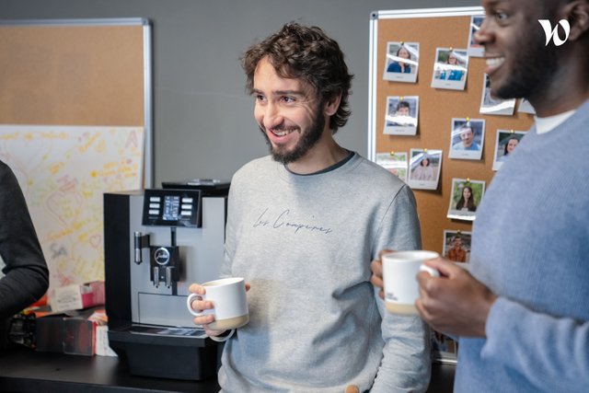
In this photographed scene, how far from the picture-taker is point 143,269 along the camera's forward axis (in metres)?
2.10

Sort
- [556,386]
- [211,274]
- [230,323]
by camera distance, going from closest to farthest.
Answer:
[556,386], [230,323], [211,274]

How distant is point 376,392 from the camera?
60.4 inches

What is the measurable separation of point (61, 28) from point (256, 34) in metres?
0.81

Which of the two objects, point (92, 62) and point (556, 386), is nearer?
point (556, 386)

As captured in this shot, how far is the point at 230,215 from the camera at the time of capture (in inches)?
71.5

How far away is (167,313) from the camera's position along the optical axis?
2.09 m

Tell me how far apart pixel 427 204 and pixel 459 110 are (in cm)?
33

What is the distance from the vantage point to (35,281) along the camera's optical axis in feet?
6.32

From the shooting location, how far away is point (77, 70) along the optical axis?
9.19 ft

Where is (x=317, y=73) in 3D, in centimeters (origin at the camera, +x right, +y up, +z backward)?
(5, 30, -170)

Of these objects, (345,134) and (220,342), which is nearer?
(220,342)

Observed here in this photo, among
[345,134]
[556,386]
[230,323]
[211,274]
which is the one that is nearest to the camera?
[556,386]

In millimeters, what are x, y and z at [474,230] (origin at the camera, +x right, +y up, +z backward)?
(285, -54, -1116)

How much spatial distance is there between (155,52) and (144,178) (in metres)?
0.49

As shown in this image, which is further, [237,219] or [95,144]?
[95,144]

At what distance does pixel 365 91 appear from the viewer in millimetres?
2506

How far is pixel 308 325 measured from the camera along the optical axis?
61.9 inches

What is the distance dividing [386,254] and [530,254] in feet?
0.72

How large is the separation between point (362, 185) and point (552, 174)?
71 cm

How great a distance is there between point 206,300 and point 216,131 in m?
1.26

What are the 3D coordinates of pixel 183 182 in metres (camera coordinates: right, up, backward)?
(-0.34, 0.04, -2.16)

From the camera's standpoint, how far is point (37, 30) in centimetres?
283
